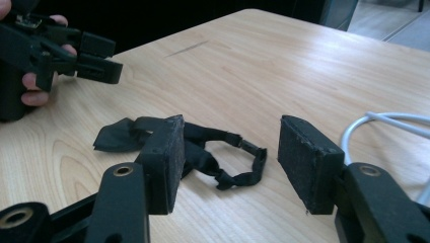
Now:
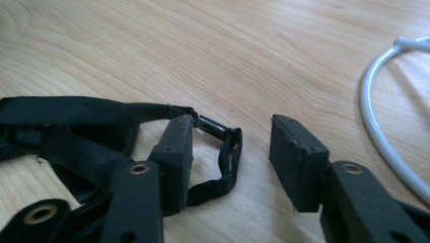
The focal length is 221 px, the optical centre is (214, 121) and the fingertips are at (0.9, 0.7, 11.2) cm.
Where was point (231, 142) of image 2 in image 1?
[260, 157]
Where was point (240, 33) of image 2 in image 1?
[268, 98]
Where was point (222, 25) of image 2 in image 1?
[257, 91]
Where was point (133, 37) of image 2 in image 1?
[199, 92]
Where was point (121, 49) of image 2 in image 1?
[192, 98]
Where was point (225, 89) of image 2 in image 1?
[257, 129]
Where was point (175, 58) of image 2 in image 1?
[226, 107]
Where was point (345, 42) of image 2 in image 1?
[335, 110]
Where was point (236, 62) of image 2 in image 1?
[265, 114]
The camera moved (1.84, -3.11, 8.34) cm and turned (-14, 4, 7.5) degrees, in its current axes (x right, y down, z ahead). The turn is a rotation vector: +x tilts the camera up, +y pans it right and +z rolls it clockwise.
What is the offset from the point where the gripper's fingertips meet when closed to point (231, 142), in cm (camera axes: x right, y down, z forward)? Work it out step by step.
Match in image 1: (260, 157)
Lens distortion: small
With the camera's turn undone = (260, 157) rotated by (14, -4, -7.5) degrees = (245, 97)
Parallax in y = 97 - 142 = -45 px
Pixels from centre = 97 - 121 = -24 px
Depth = (focal length * move down - pixels from centre * move ahead) / parallax = (221 * (-3.11) - (-24) * 8.34) / (-45) = (-687.31 - (-200.16)) / (-45) = -487.15 / (-45) = 10.8 cm
Right of the camera = (x - centre x) * depth / focal length = (231 - 214) * 10.8 / 221 = 0.8 cm
Down from the camera = (y - centre y) * depth / focal length = (142 - 121) * 10.8 / 221 = 1.0 cm
From the fingertips = (right, down, depth) - fingertips = (0.8, 1.0, 10.8) - (0.9, 0.7, 11.2) = (-0.1, 0.3, -0.4) cm
Between the fingers? yes
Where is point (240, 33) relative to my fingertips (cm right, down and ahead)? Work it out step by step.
Match in image 1: (268, 98)
Lens distortion: small
With the camera's turn undone = (268, 98) rotated by (14, -4, -7.5) degrees = (247, 35)
Parallax in x = 247 - 240 = 7 px, too small to triangulate
Depth by eye ≈ 16.6 cm
Right of the camera = (x - centre x) * depth / focal length = (240 - 214) * 16.6 / 221 = 2.0 cm
Down from the camera = (y - centre y) * depth / focal length = (33 - 121) * 16.6 / 221 = -6.6 cm
From the fingertips = (right, down, depth) - fingertips = (2.0, -6.6, 16.6) - (0.9, 0.7, 11.2) = (1.1, -7.3, 5.4) cm
Between the fingers? no
